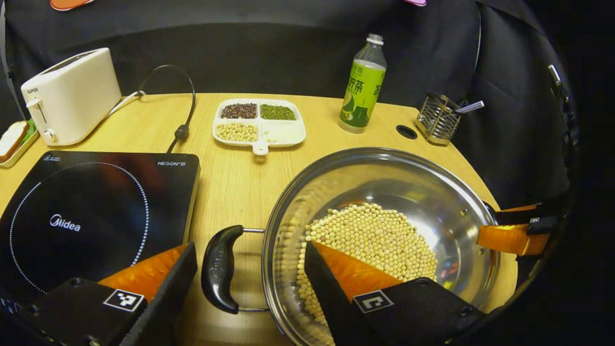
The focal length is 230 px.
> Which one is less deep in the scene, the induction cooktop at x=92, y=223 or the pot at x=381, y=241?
the induction cooktop
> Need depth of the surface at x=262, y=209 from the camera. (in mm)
250 mm
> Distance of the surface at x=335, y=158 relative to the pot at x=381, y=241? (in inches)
4.6 in
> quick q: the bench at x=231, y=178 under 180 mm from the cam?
no
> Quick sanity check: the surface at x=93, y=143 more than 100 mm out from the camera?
yes
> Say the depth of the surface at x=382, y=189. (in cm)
26.7 cm
